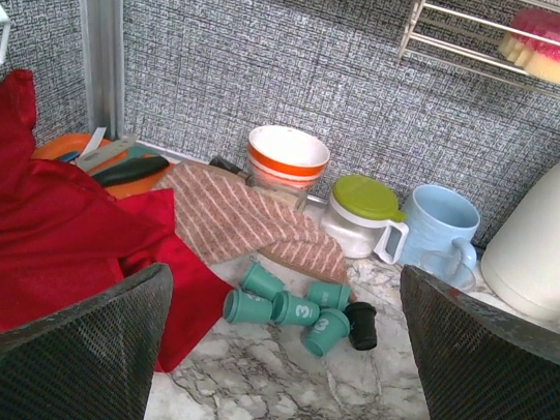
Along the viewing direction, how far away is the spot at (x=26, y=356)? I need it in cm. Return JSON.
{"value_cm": 7.1}
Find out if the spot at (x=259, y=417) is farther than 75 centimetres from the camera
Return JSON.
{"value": false}
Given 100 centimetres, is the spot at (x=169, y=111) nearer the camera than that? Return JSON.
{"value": true}
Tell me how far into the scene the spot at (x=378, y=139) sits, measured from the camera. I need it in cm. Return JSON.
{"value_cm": 60.0}
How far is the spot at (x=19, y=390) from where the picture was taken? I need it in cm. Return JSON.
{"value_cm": 6.8}
